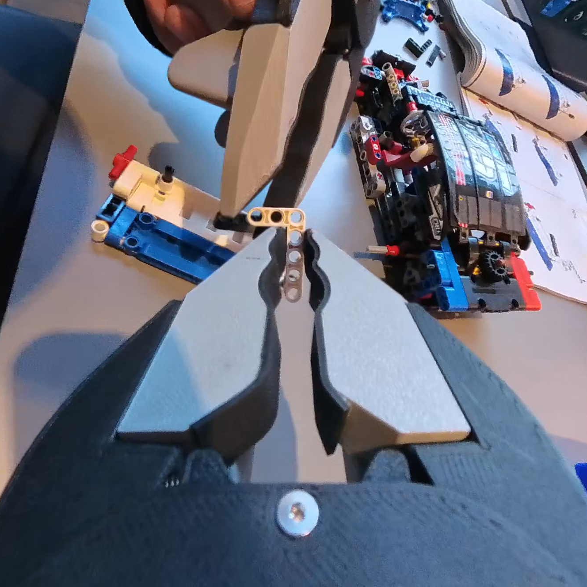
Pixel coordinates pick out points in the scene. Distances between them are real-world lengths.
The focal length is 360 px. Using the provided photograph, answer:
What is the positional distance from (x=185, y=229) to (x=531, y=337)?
292mm

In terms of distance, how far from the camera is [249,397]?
72 mm

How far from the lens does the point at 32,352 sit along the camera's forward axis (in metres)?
0.156

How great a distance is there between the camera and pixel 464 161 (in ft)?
0.737

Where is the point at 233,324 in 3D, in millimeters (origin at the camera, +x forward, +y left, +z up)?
(89, 15, -7)

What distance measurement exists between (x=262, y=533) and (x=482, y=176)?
0.810ft

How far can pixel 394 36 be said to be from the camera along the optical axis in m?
0.385

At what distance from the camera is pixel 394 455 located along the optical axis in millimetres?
62

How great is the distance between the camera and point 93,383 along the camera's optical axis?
74 millimetres

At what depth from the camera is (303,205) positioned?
24.7 cm

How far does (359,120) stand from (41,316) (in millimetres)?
258

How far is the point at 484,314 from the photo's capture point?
288mm

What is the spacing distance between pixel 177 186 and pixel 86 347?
0.096 m

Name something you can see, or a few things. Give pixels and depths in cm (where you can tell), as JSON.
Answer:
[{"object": "pale L-shaped beam", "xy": [291, 257]}, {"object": "open booklet", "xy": [514, 64], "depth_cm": 39.8}, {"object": "table", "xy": [514, 372], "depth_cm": 28.0}, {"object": "part-built black car", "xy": [455, 174], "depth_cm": 21.8}]

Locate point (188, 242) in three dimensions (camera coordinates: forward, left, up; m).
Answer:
(0.192, 0.057, 0.028)
